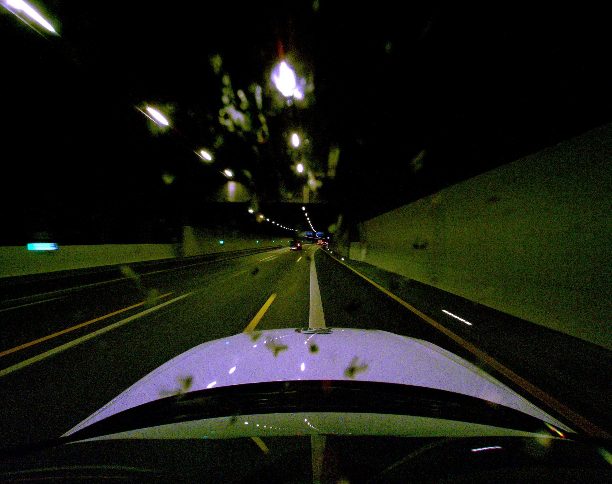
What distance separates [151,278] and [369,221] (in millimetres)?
12755

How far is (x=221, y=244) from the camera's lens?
30.5 meters

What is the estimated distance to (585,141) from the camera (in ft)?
10.7

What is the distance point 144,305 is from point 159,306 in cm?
46

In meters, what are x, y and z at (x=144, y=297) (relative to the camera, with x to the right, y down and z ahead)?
(-4.70, 1.60, 6.51)

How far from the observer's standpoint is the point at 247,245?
1683 inches

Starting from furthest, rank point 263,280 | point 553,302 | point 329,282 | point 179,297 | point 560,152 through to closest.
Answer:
1. point 263,280
2. point 329,282
3. point 179,297
4. point 553,302
5. point 560,152

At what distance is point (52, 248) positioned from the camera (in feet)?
37.0

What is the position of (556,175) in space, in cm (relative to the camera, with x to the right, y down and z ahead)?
(402, -105, 374)

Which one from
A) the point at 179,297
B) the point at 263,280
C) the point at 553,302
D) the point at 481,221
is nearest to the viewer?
the point at 553,302

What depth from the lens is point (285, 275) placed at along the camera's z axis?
10394 millimetres

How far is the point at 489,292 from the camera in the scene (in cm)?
513

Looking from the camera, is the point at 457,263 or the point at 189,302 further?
the point at 457,263

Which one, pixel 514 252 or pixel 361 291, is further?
pixel 361 291

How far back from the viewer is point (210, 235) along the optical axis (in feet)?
89.1

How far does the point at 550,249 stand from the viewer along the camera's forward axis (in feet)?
13.0

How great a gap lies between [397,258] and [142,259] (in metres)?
17.6

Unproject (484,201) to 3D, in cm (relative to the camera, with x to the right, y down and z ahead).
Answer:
(408, -90, 536)

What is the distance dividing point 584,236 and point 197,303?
7.56 meters

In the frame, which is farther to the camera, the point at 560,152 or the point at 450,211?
the point at 450,211

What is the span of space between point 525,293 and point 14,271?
17.5 metres

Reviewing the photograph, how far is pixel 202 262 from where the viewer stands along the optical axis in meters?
15.2

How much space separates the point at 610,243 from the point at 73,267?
18.8 metres
